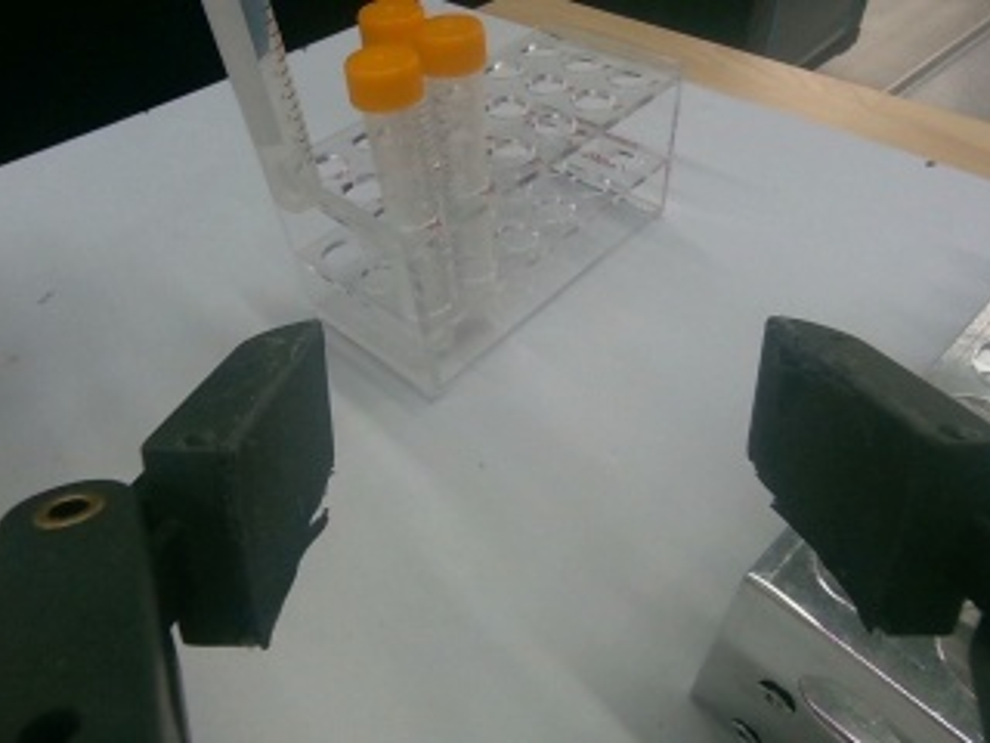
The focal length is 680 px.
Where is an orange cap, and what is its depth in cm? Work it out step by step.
Position in the image: (382, 69)
Edge pixels: (348, 86), (417, 72)
Span in the image = sqrt((417 - 348)**2 + (86 - 72)**2) = 70 px
Real span ~ 1.9 cm
Depth = focal length * real span / span in the image = 680 * 1.9 / 70 = 18.5 cm
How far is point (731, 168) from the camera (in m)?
0.35
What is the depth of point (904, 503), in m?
0.07
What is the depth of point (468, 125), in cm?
21.2
